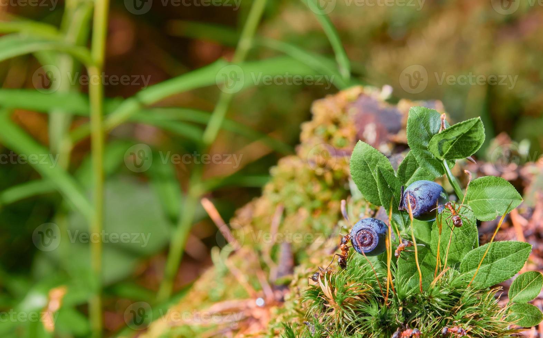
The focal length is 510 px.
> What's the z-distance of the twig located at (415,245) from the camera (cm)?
9.3 centimeters
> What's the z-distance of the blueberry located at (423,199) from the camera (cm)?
9.1 centimeters
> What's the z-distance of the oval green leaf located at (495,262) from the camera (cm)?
9.5 centimeters
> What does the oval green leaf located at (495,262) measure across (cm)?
0.8 centimeters
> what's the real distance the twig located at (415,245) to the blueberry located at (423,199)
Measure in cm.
0.9 centimeters
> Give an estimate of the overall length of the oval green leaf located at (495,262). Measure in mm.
13 millimeters
